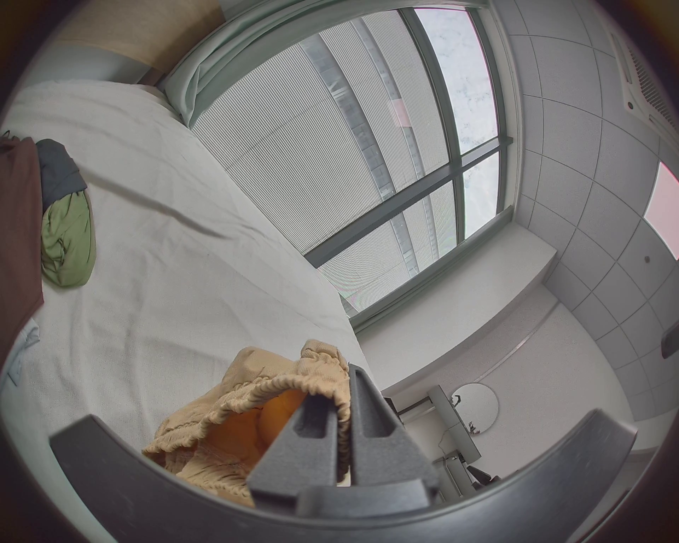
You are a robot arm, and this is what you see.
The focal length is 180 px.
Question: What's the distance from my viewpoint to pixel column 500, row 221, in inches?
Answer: Approx. 76.3 in.

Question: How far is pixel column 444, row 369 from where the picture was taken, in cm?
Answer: Approx. 206.6 cm.

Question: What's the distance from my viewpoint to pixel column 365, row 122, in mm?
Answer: Approx. 1018 mm.

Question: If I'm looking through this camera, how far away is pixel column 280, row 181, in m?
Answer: Approx. 1.099 m.

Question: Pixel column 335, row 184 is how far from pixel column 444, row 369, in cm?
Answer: Approx. 253.9 cm.

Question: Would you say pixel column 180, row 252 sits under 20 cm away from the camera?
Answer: No.

